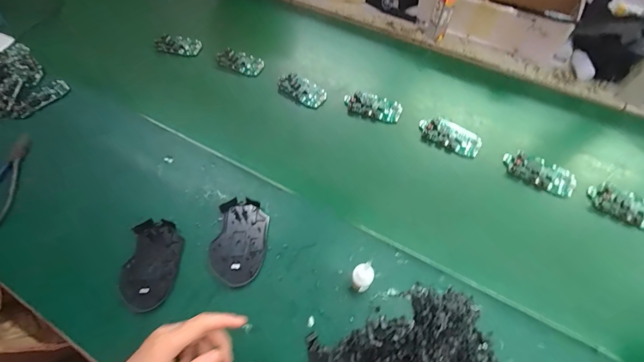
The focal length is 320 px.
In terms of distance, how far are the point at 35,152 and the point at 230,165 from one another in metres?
0.324

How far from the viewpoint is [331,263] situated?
0.430 metres

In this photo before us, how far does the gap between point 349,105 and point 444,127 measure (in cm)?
16.1

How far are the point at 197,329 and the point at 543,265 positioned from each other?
1.428 feet

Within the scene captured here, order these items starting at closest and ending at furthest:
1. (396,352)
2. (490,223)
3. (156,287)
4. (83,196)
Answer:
(396,352) < (156,287) < (490,223) < (83,196)

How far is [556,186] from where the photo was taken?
471mm

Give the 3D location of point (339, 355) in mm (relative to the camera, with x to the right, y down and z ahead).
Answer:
(20, 200, 366)

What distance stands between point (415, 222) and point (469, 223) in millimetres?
77

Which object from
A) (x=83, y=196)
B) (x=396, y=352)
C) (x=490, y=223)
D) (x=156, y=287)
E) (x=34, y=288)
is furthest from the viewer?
(x=34, y=288)

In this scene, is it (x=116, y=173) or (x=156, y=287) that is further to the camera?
(x=116, y=173)

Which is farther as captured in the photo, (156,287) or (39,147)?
(39,147)

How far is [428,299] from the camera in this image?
1.289 feet

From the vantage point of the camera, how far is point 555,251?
432mm

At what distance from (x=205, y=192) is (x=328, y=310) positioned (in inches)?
9.73

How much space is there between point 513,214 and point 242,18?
0.711 metres

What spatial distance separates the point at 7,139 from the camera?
53.0 cm

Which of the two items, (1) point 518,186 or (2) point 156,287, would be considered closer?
(2) point 156,287

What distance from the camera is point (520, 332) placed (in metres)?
0.380

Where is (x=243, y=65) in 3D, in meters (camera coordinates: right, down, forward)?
(-0.149, -0.219, 0.609)

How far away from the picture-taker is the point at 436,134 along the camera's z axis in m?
0.519

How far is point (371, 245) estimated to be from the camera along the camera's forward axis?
0.443m

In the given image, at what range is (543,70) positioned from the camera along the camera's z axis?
0.584m

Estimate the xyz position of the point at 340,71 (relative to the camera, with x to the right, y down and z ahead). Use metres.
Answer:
(0.036, -0.207, 0.608)
